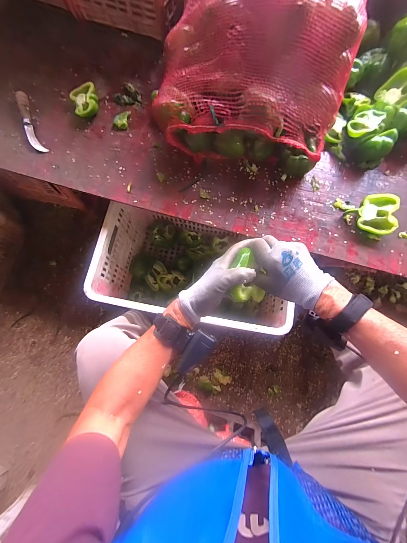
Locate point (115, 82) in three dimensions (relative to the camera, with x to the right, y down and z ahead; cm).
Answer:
(-25.7, -54.7, 70.3)

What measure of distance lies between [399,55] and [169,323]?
884 mm

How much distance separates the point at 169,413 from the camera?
429 mm

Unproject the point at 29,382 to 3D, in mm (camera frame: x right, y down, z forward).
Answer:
(-640, 409, 892)

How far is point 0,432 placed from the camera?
0.892 metres

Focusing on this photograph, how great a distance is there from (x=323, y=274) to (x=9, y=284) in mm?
1146

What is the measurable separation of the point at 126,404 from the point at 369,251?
1.956 feet

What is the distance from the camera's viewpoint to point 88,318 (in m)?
0.898

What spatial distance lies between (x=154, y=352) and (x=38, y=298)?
83.2 centimetres

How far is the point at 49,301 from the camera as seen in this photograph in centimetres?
94.9

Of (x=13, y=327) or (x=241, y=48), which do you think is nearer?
(x=241, y=48)

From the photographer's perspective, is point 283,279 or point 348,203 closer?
point 283,279

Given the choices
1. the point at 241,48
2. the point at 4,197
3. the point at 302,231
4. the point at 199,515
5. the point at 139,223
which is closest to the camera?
the point at 199,515

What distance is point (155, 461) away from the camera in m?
0.421

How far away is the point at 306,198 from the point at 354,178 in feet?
0.478

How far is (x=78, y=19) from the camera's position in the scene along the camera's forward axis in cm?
74.9

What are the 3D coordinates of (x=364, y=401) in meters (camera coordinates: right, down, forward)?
(0.308, 0.248, 0.462)

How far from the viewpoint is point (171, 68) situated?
1.666ft

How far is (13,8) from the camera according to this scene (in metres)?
0.827

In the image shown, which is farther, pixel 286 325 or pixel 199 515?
pixel 286 325

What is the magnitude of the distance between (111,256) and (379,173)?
2.472 feet

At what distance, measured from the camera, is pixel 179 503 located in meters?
0.244

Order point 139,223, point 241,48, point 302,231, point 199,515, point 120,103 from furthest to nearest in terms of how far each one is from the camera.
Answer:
point 139,223
point 120,103
point 302,231
point 241,48
point 199,515
